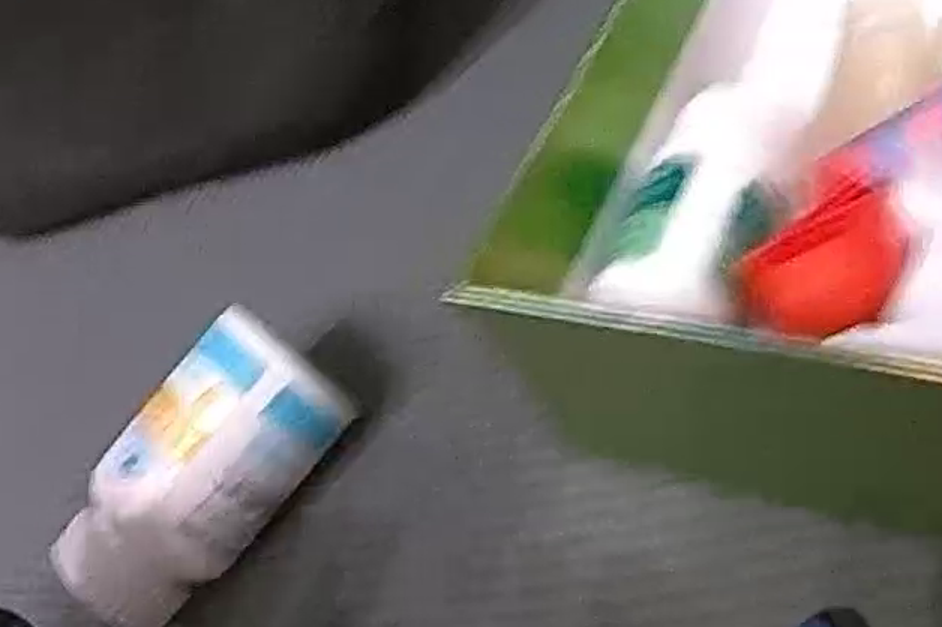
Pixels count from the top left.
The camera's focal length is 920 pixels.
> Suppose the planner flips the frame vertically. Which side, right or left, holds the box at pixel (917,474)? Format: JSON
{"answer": "right"}
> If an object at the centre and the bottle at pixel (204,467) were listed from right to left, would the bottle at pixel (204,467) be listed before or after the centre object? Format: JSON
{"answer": "after"}
